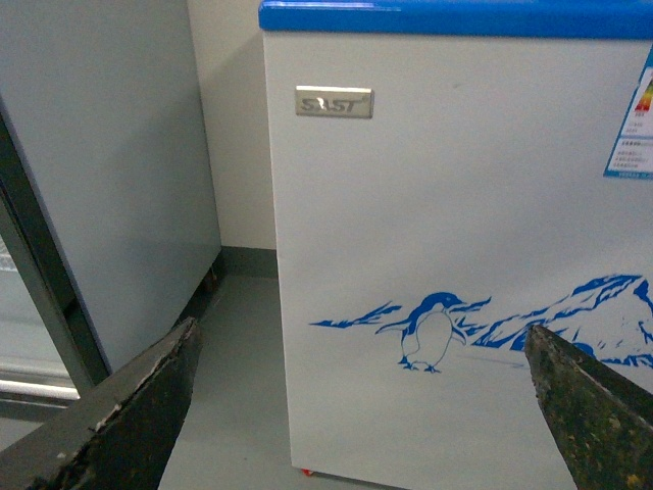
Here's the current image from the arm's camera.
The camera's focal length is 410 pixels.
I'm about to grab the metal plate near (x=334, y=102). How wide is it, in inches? 1.0 in.
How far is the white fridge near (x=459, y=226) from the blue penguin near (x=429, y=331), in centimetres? 14.3 cm.
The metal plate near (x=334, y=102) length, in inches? 2.7 in.
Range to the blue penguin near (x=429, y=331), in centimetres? 48.3 cm.
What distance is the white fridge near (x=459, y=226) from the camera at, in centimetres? 40.7 cm.
